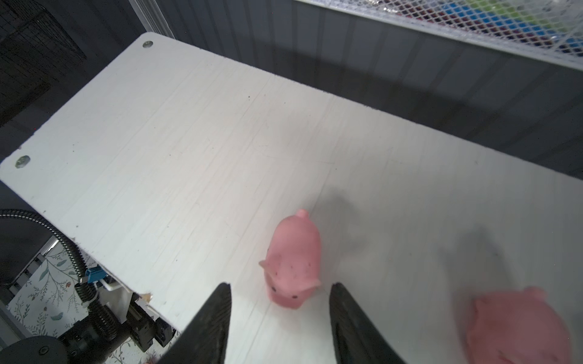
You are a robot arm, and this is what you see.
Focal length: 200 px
(1) Test item: indicate whether the top board near column 189, row 142 is located left or right of the gripper.
Solution: left
(2) Approach-axis distance from fingertips to the top board near column 189, row 142, please. Report lengths in millimeters. Number only.
Solution: 108
